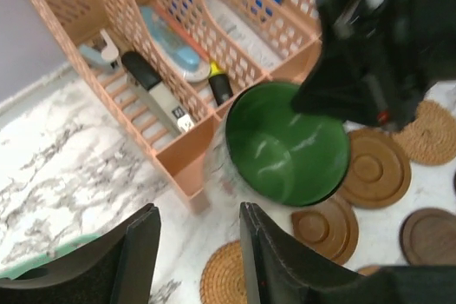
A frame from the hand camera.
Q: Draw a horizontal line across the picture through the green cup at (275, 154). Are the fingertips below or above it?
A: below
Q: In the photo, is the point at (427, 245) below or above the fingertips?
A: below
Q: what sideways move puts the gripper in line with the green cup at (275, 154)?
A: right: 2.5 in
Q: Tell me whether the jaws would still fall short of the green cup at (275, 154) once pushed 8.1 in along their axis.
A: no
